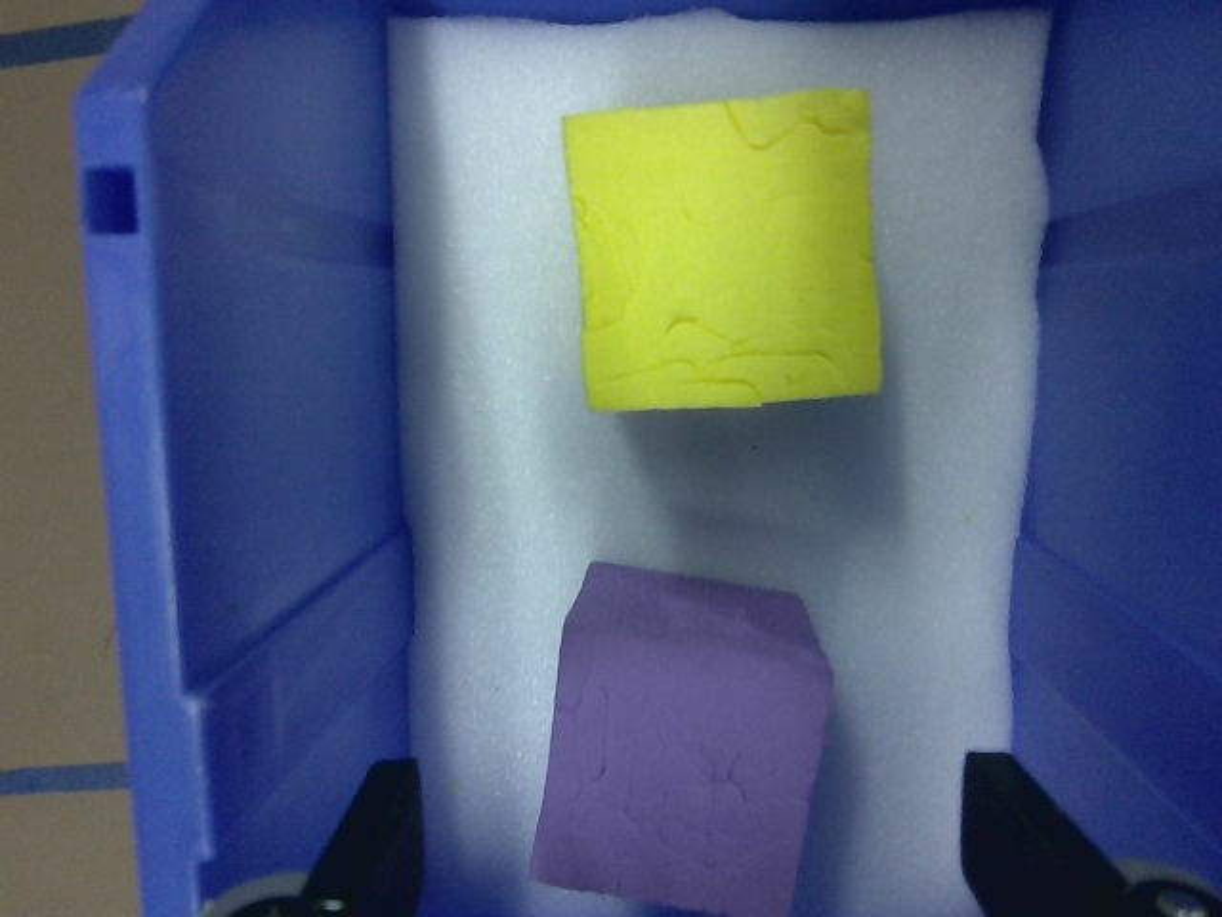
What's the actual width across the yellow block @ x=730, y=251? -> About 5.8 cm
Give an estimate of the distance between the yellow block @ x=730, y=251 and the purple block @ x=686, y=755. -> About 10.7 cm
